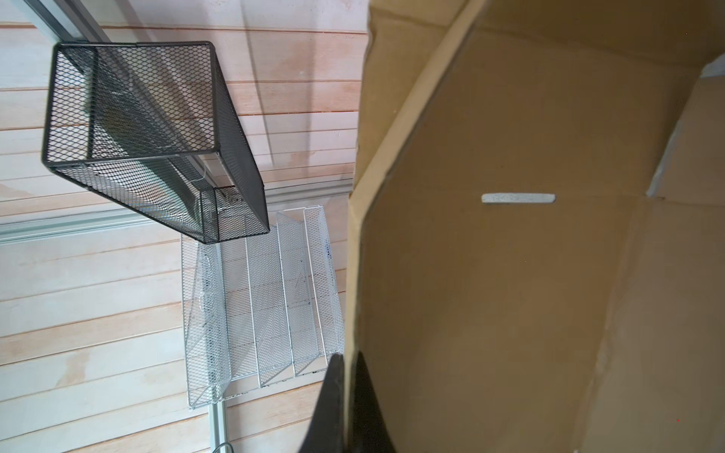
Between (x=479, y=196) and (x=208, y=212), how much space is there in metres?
0.52

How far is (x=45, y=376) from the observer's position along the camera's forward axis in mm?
540

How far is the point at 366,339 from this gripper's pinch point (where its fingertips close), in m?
0.01

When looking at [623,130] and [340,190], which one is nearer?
[623,130]

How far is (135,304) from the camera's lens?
1.952 ft

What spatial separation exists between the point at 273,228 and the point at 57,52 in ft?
1.56

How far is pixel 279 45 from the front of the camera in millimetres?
314

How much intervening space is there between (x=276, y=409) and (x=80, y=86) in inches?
25.59

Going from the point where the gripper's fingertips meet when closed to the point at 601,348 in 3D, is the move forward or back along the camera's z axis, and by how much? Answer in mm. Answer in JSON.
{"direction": "forward", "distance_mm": 45}

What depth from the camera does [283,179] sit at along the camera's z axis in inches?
25.36

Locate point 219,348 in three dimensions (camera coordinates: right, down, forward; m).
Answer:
(-0.282, 0.269, 0.573)

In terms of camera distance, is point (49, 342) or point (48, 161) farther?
point (49, 342)

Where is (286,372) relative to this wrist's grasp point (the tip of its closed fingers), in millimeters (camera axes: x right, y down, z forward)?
(-137, 286, 510)

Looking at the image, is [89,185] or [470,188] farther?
[89,185]

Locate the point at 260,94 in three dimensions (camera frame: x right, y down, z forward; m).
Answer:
(-0.127, -0.179, 0.381)

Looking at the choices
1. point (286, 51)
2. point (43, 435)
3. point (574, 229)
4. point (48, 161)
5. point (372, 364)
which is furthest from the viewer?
point (43, 435)

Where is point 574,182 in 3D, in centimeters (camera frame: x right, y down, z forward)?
(10.8, -1.8, 11.9)

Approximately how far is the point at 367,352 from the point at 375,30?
4.71 inches

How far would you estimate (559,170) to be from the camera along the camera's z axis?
4.59 inches

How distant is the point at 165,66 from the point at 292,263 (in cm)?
47.8

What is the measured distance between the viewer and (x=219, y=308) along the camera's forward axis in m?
0.59

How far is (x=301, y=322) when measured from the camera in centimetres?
62.6

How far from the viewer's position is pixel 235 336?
0.60 m

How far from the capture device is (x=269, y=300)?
62.9 cm

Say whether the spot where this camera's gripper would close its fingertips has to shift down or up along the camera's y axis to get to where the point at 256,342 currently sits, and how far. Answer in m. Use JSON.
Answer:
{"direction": "down", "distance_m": 0.218}

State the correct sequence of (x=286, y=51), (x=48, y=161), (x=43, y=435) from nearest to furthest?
1. (x=48, y=161)
2. (x=286, y=51)
3. (x=43, y=435)

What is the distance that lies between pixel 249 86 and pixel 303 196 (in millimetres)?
353
